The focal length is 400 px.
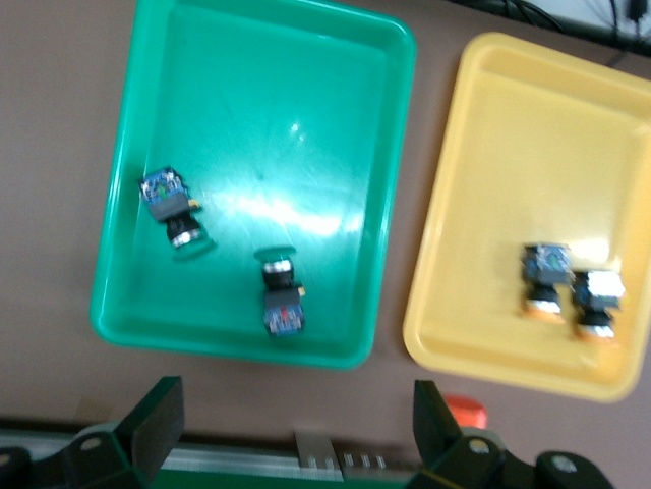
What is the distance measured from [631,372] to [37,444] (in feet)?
1.829

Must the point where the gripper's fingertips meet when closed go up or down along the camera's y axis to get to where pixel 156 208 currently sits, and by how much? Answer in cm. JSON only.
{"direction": "up", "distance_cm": 9.2}

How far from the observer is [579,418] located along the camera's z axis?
1.425ft

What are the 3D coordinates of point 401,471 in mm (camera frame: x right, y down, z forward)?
(64, 196, 340)

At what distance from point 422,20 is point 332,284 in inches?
11.17

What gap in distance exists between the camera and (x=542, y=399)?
0.427m

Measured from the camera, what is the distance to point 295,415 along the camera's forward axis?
38.7 centimetres

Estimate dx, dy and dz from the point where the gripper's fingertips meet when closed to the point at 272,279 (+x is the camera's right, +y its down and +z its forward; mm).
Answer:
(-40, -30, 193)

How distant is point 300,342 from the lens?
379 millimetres

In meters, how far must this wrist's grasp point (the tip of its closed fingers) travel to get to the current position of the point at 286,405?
0.244

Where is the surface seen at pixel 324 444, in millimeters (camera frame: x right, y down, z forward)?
(-3, 188, 371)

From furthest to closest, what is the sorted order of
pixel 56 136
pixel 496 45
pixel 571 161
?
1. pixel 571 161
2. pixel 496 45
3. pixel 56 136

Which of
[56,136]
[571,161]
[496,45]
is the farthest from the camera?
[571,161]

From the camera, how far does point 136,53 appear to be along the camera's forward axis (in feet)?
1.118

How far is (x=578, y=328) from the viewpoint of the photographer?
16.77 inches

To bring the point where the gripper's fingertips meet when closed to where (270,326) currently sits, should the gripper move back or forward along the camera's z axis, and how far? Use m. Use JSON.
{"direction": "forward", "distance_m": 0.192}

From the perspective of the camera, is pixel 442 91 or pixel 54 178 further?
pixel 442 91

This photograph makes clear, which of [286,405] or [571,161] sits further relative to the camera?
[571,161]

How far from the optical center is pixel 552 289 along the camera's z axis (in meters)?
0.401

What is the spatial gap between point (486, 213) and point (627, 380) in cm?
23.1

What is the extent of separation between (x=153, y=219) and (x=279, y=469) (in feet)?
0.805

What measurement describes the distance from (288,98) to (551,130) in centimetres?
28.3

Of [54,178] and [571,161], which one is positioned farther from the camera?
[571,161]

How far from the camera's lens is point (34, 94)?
0.348m

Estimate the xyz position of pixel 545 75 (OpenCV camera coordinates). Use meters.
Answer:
(0.227, -0.177, 0.406)

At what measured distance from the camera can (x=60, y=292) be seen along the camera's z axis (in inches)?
13.92

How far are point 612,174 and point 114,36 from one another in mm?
530
